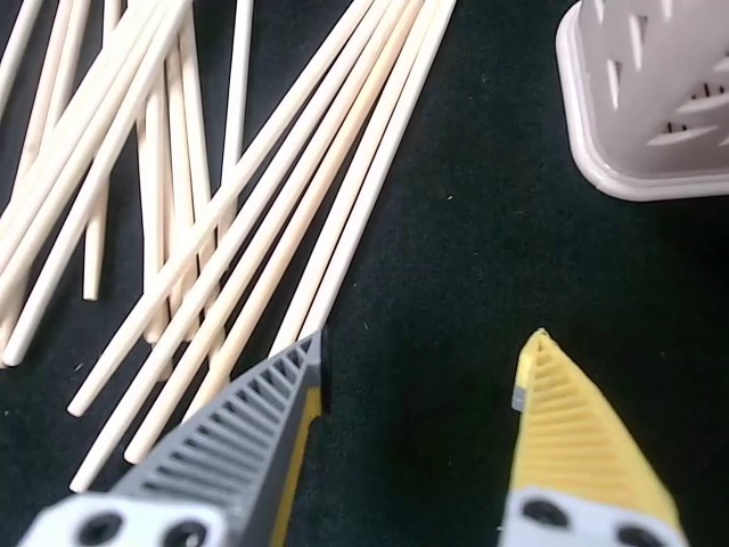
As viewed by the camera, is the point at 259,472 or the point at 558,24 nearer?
the point at 259,472

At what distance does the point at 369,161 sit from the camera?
0.547 ft

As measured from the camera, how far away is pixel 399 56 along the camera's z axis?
176 millimetres

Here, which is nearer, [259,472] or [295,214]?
[259,472]

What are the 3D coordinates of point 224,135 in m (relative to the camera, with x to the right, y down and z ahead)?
(-0.043, -0.044, 0.177)

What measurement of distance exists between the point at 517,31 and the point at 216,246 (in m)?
0.123

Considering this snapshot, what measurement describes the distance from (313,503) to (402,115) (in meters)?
0.121

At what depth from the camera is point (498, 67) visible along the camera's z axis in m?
0.172

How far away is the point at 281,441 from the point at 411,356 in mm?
66

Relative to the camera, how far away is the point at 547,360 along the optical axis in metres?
0.119

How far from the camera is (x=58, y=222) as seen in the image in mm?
174

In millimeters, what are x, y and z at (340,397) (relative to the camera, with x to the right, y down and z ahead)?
(-3, 38, 152)

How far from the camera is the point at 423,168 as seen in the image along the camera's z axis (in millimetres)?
167

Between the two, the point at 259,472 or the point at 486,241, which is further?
the point at 486,241

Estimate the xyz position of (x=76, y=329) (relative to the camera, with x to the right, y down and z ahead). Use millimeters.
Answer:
(-88, 21, 166)

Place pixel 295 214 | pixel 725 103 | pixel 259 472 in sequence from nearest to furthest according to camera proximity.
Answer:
pixel 259 472 < pixel 725 103 < pixel 295 214

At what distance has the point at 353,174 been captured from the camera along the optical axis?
0.165m

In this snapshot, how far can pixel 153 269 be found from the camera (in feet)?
0.534

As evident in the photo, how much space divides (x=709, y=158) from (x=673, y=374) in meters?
0.060

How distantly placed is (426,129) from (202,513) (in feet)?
0.438

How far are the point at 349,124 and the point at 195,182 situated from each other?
5.4cm

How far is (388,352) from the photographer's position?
0.503 ft

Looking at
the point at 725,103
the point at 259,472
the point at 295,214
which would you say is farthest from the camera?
the point at 295,214
